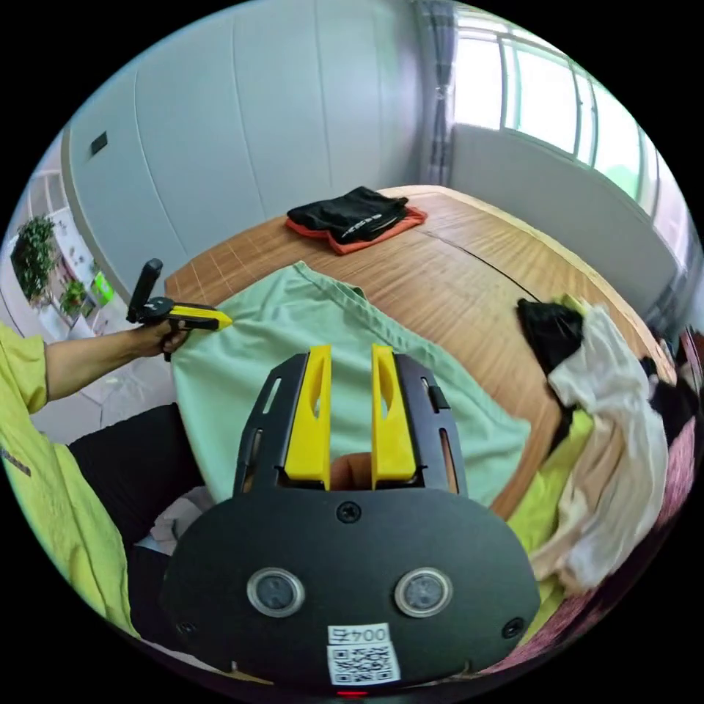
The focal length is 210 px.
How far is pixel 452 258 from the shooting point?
0.510 meters

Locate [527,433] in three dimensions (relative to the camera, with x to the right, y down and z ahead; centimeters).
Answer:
(28.3, 12.0, 25.1)

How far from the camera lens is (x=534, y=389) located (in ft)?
0.965

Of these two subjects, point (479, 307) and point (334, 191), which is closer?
point (479, 307)

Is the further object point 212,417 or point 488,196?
point 488,196

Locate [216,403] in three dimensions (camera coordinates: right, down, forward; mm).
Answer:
(-229, 72, 293)

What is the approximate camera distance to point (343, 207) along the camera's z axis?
0.604 m

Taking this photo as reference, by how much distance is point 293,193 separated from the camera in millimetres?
1120

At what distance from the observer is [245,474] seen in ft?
0.197

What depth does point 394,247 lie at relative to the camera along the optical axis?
1.785ft

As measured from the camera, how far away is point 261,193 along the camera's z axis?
0.992m

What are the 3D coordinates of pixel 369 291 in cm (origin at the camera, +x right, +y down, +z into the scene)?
(3.4, -15.2, 44.0)

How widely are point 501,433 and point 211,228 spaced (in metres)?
1.600

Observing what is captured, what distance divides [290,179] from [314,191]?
0.684 ft

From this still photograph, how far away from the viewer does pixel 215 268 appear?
1.791 feet

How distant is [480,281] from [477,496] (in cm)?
48.2

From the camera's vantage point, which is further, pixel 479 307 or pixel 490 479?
pixel 479 307

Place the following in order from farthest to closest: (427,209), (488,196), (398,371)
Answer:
(488,196) > (427,209) > (398,371)

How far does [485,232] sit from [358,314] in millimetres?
701

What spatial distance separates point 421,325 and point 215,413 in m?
0.400

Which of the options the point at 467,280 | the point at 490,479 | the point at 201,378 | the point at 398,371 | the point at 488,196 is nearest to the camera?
the point at 398,371

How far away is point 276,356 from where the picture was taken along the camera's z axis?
0.337m

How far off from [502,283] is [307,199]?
142.1 centimetres
